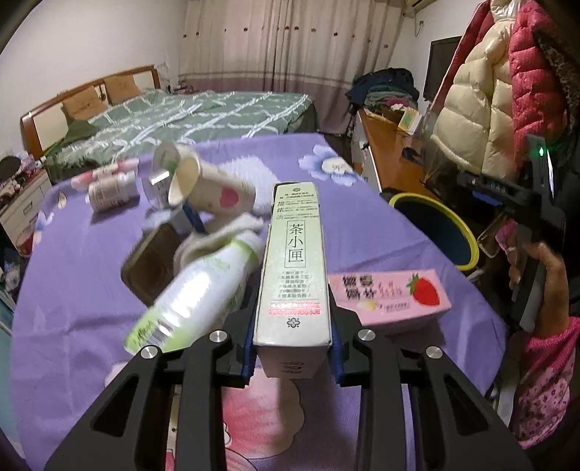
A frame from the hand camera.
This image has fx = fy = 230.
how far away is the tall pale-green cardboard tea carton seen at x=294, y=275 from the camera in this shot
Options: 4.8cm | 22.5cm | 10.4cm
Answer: 10.4cm
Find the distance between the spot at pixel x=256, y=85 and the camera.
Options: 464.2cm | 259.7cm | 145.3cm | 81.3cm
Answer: 259.7cm
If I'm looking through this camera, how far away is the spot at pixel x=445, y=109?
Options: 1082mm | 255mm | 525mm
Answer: 525mm
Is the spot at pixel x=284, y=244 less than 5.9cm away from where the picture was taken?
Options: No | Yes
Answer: No
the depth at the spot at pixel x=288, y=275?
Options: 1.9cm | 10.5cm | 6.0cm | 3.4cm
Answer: 10.5cm
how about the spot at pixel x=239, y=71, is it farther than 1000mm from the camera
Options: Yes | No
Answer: Yes
